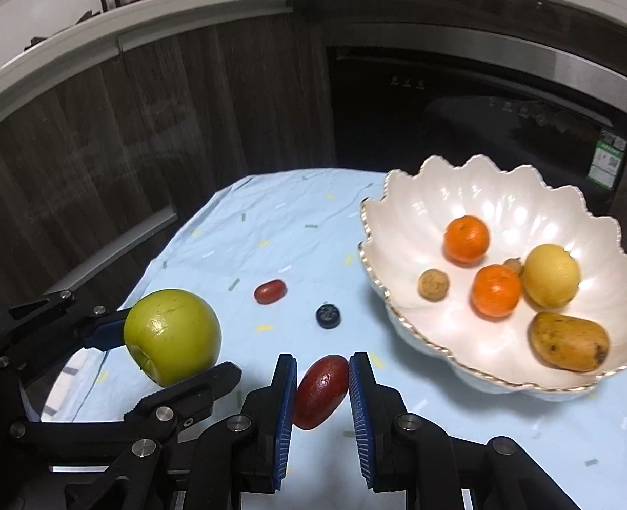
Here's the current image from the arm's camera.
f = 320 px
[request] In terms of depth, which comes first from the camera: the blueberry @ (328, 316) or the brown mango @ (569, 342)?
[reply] brown mango
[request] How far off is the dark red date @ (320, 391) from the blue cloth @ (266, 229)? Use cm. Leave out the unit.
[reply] 27.8
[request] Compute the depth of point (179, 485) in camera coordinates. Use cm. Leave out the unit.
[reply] 6.1
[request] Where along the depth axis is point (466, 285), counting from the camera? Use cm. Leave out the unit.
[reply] 26.8
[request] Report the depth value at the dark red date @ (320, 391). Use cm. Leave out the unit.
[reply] 11.1
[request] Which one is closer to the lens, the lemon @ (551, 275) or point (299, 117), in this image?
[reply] lemon @ (551, 275)
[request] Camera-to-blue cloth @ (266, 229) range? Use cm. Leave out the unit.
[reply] 37.0
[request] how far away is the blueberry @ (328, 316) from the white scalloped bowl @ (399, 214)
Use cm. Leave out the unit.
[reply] 12.4
